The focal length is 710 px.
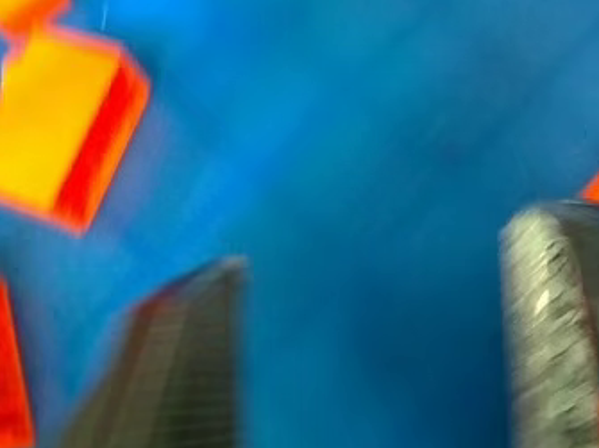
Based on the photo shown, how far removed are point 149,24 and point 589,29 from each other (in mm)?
90

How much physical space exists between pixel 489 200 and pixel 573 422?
44 millimetres

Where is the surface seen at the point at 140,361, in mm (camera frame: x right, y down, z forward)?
(-17, 15, 77)

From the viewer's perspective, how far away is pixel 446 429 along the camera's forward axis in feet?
0.397

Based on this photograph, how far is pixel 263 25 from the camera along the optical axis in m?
0.147

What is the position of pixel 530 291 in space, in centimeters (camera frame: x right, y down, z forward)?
(3.9, 1.1, 11.7)

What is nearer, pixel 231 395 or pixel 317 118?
pixel 231 395

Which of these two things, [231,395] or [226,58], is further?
[226,58]

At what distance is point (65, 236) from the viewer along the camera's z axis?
140 mm

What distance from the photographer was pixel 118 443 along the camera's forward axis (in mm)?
68

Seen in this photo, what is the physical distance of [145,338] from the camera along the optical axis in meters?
0.080

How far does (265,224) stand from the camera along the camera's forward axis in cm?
13.7

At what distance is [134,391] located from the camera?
7.3 cm

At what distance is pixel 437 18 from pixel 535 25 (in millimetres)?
20

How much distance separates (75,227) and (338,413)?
6.2 cm

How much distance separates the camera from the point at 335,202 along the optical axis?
13.7cm
